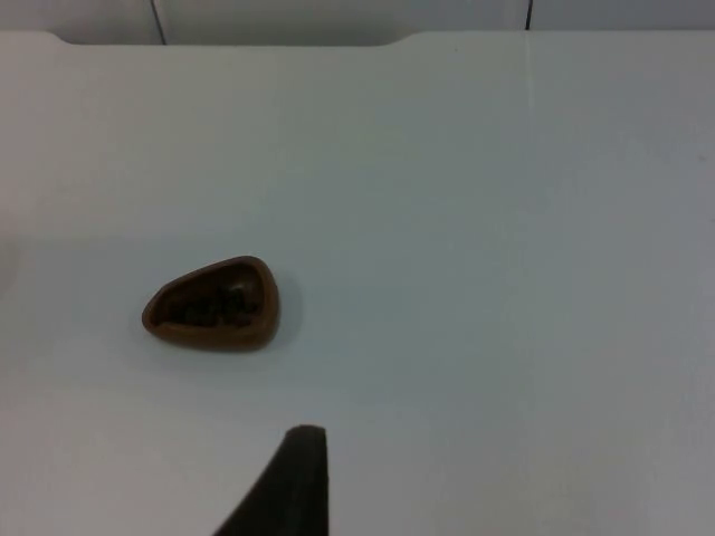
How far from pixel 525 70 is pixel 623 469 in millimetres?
415

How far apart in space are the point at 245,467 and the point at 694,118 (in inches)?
19.10

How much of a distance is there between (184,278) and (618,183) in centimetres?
35.2

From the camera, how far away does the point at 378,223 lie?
0.546 meters

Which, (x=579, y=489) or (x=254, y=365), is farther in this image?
(x=254, y=365)

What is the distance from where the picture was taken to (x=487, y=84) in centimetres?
65.7

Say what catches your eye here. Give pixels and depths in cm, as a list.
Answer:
- cup [213,305]: 49.4 cm

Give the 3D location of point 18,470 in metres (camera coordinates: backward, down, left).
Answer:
(-0.427, 0.114, 0.209)

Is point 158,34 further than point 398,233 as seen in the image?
Yes

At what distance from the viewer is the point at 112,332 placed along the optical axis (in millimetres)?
492

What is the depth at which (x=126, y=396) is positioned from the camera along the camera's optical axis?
0.456 meters

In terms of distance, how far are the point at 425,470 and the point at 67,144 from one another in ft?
1.490

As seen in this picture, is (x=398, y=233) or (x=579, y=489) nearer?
(x=579, y=489)

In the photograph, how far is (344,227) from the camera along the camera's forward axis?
0.546 metres

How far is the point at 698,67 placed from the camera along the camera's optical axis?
0.653m

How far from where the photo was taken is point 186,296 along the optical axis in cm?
48.9

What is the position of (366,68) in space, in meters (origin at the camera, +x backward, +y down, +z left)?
(-0.688, -0.221, -0.011)

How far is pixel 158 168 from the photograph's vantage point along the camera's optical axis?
1.994 feet
